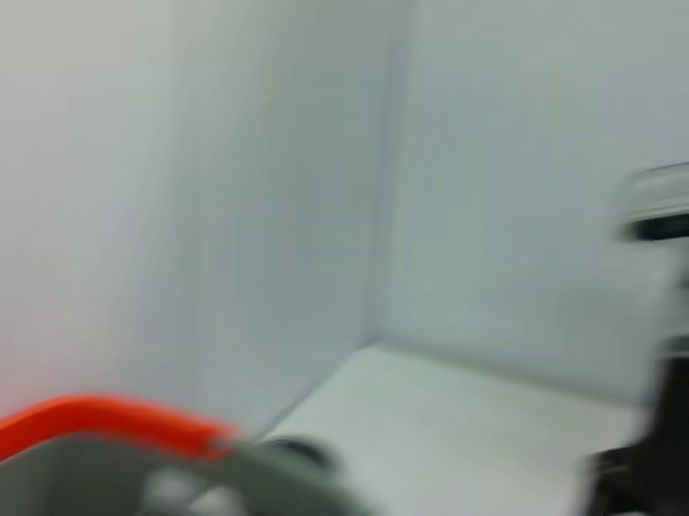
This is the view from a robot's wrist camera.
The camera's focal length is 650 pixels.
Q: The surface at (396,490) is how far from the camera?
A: 66.3 cm
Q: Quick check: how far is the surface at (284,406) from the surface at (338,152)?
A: 31.3 cm
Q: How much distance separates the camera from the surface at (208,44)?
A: 54.4 cm
